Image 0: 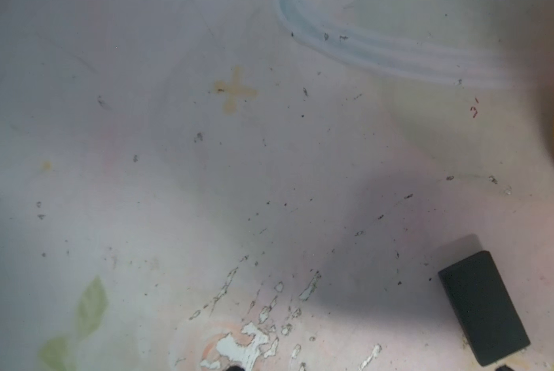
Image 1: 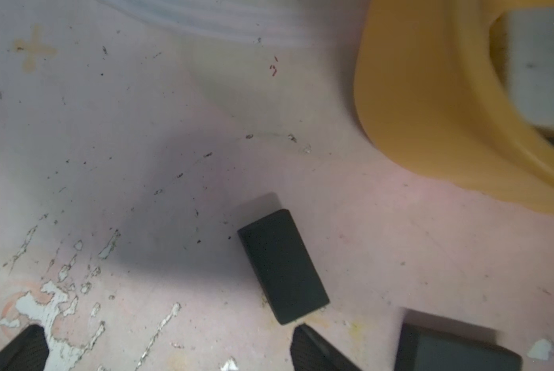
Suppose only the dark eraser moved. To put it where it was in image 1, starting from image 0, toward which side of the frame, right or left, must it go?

left

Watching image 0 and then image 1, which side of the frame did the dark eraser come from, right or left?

right

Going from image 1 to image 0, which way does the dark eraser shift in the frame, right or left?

right

